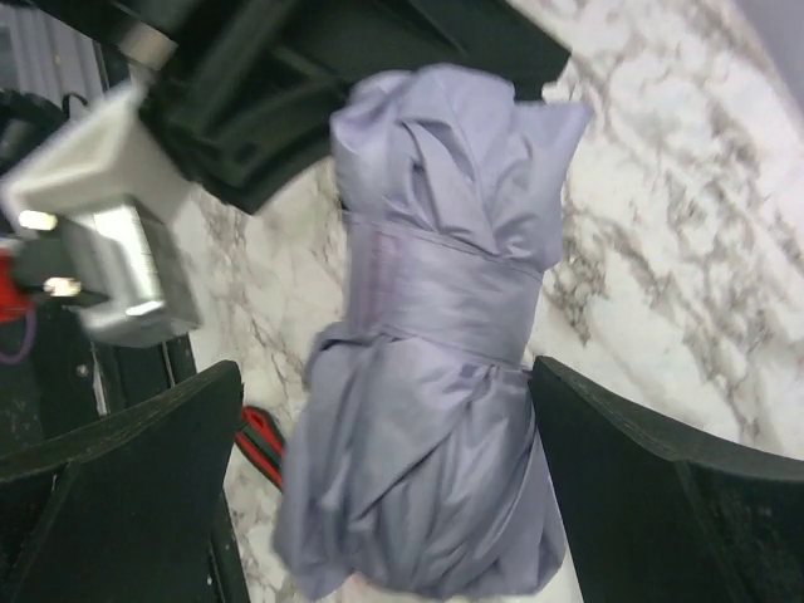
Operator: Figure out the distance from the fingertips to the umbrella at (417,486). (Unit: centimetres) Round it. Tell me briefly.
Robot: Roughly 4 cm.
